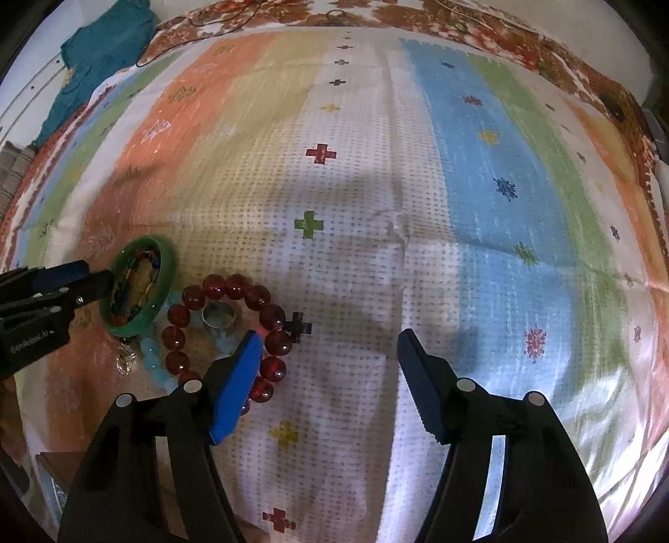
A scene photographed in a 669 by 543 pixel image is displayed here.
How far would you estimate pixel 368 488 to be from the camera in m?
0.09

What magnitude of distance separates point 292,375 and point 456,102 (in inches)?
10.92

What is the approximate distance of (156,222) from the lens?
153mm

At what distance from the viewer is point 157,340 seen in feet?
0.41

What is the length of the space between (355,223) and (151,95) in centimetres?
36.1

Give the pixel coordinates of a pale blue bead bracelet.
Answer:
[152, 359]

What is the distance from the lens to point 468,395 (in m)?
0.07

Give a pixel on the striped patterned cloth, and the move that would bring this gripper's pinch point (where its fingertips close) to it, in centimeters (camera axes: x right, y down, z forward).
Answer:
(481, 188), offset (10.4, -9.8, 2.6)

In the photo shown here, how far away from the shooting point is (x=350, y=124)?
0.576 feet

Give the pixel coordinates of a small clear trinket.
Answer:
(126,359)

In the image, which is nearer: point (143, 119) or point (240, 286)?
point (240, 286)

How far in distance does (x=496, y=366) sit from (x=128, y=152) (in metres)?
0.37

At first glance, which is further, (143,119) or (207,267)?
(143,119)

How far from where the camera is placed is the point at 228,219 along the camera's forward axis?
5.80 inches

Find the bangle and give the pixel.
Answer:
(164, 271)

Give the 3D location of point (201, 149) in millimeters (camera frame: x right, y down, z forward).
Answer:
(-110, -103, 175)

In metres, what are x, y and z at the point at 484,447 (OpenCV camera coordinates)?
(0.039, 0.045, 0.047)

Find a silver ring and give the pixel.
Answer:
(217,314)

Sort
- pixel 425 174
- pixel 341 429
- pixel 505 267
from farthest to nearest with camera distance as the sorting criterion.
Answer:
pixel 425 174 > pixel 505 267 > pixel 341 429

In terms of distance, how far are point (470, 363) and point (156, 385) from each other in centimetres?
18.0

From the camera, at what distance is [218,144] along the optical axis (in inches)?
6.91

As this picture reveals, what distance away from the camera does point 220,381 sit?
2.99 inches
